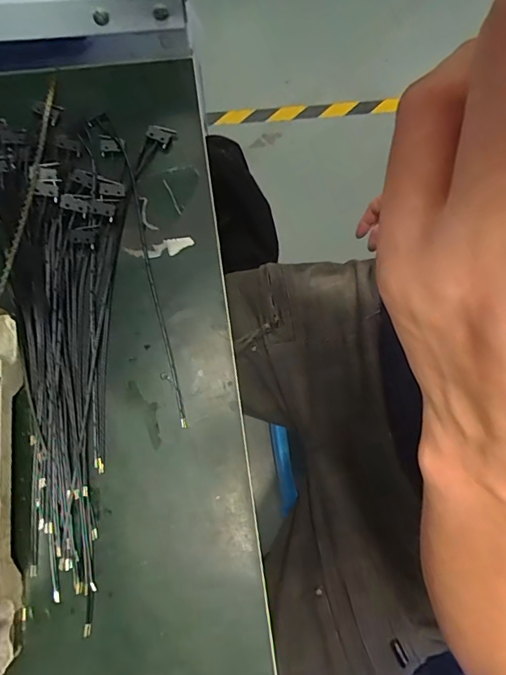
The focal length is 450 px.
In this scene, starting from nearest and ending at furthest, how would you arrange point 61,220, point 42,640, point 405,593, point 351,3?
point 42,640 < point 61,220 < point 405,593 < point 351,3

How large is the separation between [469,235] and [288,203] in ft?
4.033

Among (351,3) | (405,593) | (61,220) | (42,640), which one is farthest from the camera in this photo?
(351,3)

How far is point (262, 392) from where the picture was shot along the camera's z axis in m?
0.535

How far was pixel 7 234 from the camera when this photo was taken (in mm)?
354

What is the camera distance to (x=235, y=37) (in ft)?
4.144

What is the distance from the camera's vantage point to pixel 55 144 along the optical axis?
37.0 cm

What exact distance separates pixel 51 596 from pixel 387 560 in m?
0.298

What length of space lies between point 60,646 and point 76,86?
439 millimetres

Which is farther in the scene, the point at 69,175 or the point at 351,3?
the point at 351,3

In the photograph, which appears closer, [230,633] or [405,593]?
[230,633]

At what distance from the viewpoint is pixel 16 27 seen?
375 mm

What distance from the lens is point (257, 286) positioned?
1.697ft

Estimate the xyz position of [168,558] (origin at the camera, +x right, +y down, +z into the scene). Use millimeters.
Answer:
(-57, 149, 301)

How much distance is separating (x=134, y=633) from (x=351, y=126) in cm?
127.8

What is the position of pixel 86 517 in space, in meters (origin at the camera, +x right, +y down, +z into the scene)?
(-0.113, 0.122, 0.304)

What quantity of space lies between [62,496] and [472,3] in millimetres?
1844

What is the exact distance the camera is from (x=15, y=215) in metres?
0.357

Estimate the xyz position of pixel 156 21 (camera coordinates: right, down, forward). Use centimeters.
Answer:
(-8.0, -26.2, 38.1)

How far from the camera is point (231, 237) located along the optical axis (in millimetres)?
653

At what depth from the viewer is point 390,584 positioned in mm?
425

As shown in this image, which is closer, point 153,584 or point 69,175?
point 153,584

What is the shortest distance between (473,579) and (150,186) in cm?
34.3
